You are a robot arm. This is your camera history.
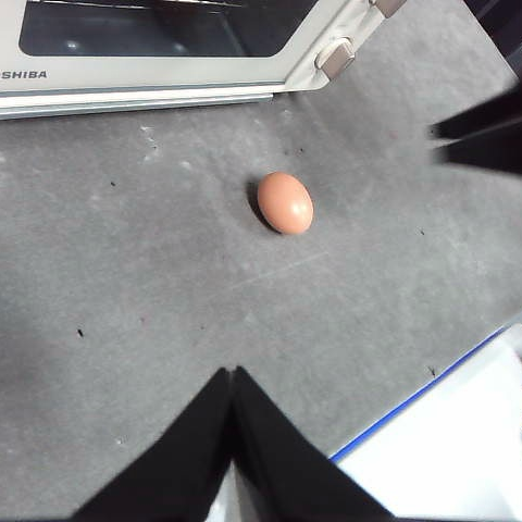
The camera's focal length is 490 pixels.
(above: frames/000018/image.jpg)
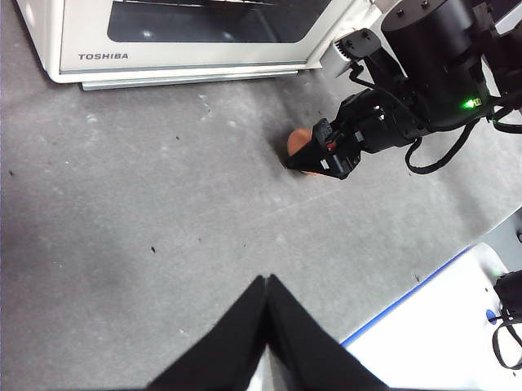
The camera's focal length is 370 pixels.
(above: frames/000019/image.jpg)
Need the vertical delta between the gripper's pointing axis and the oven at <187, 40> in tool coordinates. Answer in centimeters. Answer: 8.5 centimeters up
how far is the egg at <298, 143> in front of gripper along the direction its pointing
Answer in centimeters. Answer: 31.9 centimeters
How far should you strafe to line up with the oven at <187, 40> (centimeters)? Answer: 7.4 centimeters to the left
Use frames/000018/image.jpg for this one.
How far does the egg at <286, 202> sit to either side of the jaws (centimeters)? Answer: 4.6 centimeters to the right
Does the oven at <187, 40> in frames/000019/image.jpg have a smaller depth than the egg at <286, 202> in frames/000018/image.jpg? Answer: yep
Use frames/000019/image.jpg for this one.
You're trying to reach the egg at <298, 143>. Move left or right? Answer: right
